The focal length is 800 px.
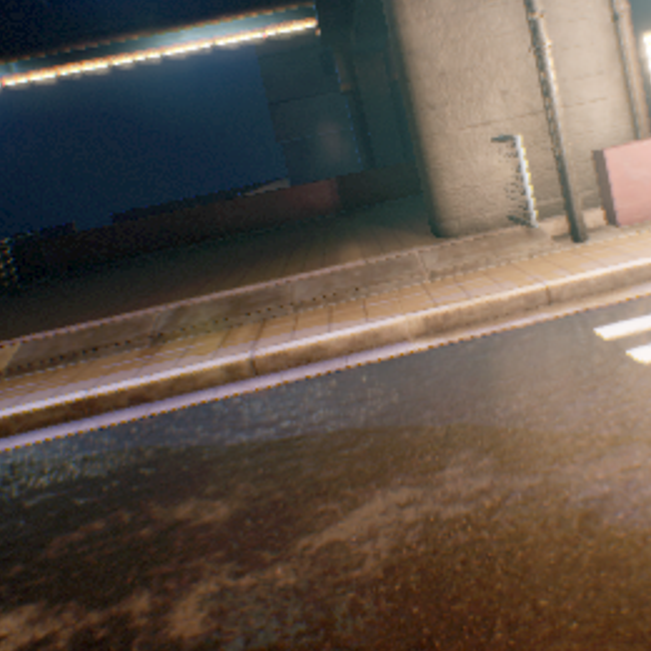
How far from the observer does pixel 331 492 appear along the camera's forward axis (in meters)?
4.74

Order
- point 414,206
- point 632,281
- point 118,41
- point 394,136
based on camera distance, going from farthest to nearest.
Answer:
point 394,136
point 118,41
point 414,206
point 632,281

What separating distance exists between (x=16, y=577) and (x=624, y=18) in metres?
10.1

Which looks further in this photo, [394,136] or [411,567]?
[394,136]

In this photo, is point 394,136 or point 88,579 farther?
point 394,136

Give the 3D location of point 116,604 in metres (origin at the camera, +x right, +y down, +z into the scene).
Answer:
(-0.93, 1.26, 4.17)

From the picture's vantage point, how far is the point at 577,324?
265 inches

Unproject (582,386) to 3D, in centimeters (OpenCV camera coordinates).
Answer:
(173, 39, 526)

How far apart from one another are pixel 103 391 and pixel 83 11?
26472mm

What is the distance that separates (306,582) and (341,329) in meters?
4.11

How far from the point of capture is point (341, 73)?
40.0 meters

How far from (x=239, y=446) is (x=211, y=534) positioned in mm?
1312

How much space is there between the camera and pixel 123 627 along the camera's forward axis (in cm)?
395

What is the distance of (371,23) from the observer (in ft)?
98.2

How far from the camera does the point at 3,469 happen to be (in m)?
6.87

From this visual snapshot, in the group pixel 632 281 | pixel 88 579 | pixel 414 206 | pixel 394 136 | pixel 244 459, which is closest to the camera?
pixel 88 579

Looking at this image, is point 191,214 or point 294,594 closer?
point 294,594

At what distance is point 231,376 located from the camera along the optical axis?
766cm

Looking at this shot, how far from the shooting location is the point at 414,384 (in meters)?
6.26

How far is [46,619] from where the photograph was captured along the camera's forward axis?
4230 mm

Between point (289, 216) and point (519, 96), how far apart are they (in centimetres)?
1022

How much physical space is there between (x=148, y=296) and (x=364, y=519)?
861 cm

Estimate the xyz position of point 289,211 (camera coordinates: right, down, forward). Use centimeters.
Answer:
(-80, -294, 2009)
